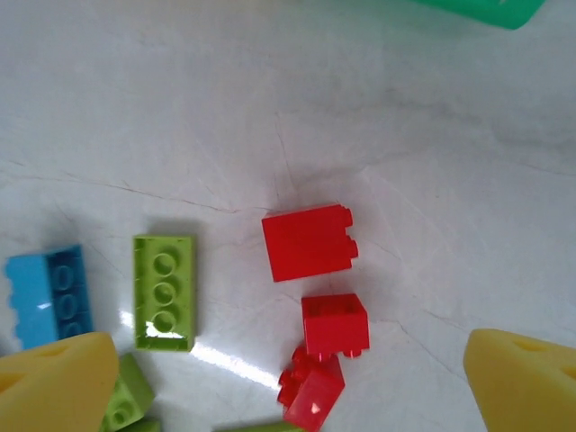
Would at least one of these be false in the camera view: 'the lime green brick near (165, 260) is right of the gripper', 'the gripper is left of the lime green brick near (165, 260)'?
Yes
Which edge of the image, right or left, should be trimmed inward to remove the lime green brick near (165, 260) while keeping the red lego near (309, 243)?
Left
